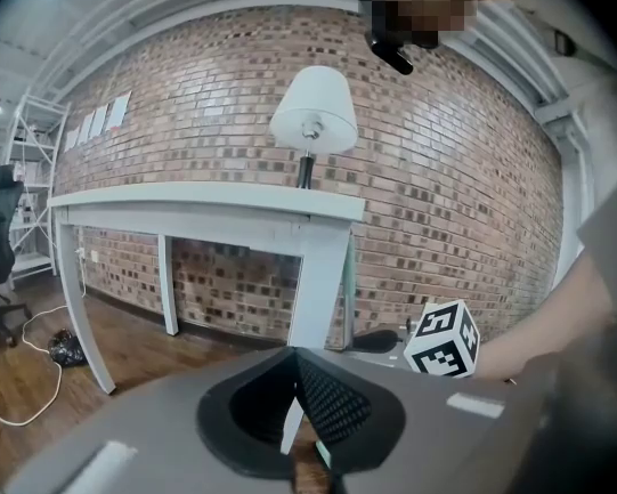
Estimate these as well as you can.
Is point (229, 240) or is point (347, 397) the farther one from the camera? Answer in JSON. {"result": "point (229, 240)"}
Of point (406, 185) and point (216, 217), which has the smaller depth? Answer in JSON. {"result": "point (216, 217)"}
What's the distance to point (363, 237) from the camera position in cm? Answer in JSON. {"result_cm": 81.8}
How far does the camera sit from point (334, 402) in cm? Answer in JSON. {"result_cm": 6.2}
